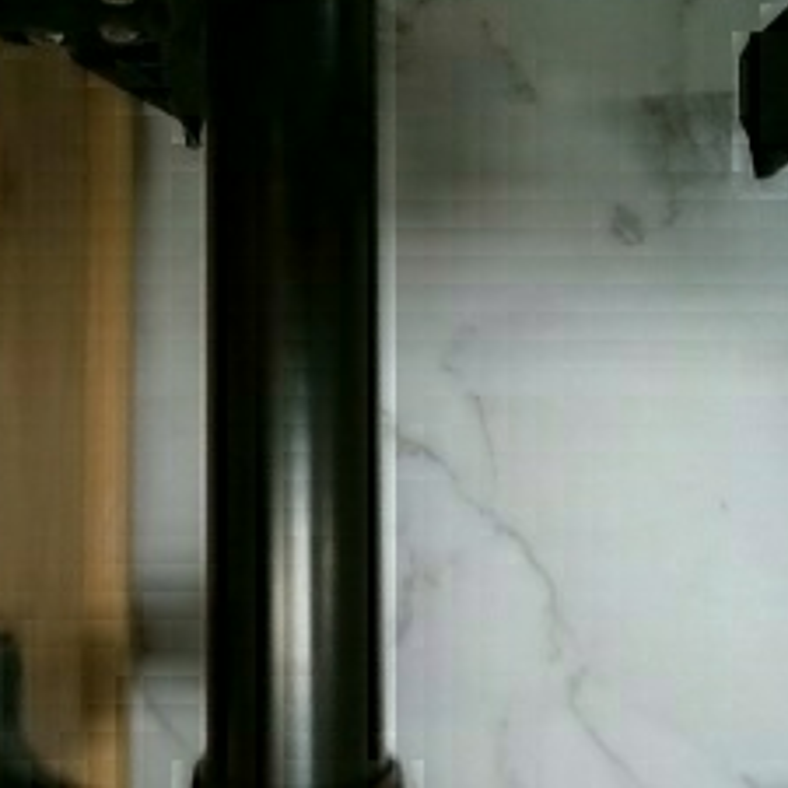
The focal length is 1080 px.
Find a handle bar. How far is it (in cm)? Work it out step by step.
Location: (295, 383)
Opposite edges: (211, 367), (376, 367)
Apparent size = 376 − 211 = 165 px
Actual size ≈ 1.9 cm
Distance = focal length × actual size ÷ apparent size = 1080 × 1.9 ÷ 165 = 12.4 cm
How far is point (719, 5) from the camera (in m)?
0.204
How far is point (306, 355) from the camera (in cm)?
12.3
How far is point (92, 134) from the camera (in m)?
0.204
